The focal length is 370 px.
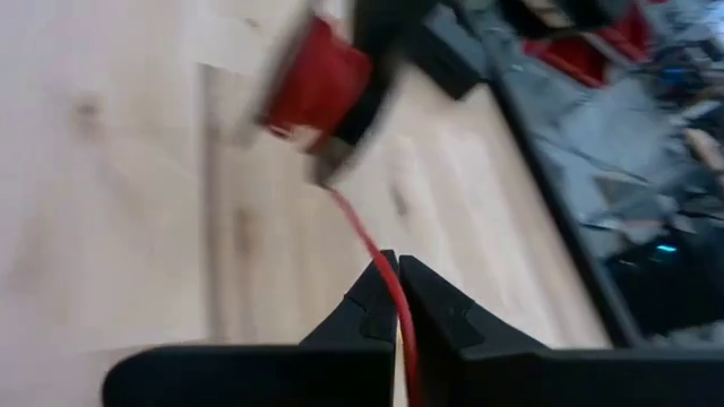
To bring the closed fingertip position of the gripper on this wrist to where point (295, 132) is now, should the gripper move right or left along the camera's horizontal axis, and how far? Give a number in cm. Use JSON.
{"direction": "left", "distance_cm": 3.3}

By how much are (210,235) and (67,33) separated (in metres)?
0.129

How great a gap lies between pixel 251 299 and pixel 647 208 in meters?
2.930

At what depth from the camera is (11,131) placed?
15.1 cm

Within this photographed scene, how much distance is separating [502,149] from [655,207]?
255.4 cm

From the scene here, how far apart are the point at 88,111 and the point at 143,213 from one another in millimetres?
58

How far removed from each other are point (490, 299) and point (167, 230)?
0.224 m

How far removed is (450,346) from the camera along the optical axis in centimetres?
6.1

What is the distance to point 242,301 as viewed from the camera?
0.564 feet

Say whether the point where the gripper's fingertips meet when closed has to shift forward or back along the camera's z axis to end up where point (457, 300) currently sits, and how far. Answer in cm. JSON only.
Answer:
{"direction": "back", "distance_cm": 3.4}

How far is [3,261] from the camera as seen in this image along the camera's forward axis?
131 millimetres

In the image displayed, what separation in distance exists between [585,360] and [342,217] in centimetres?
20.0

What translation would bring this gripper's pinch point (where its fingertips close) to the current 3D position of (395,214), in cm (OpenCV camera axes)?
(1.2, -1.2, 15.3)

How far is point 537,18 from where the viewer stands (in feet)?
0.628

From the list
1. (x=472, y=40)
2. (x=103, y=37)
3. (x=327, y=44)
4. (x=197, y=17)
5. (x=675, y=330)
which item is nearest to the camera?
(x=327, y=44)

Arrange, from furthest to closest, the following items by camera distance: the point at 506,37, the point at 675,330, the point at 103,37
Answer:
1. the point at 506,37
2. the point at 675,330
3. the point at 103,37

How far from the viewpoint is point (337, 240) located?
0.221 m

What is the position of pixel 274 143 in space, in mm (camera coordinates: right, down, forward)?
(-56, -39, 230)

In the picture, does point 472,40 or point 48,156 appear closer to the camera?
point 48,156

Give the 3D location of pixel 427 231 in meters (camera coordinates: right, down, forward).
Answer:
(0.047, 0.019, 0.273)

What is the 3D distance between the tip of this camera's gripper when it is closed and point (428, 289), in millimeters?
29

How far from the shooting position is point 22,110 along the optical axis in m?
0.157

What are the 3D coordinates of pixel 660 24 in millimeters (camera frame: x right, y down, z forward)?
(2273, -1393, 2786)

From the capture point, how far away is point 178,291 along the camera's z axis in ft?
0.519

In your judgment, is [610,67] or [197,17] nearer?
[197,17]

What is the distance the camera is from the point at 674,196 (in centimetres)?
205.6
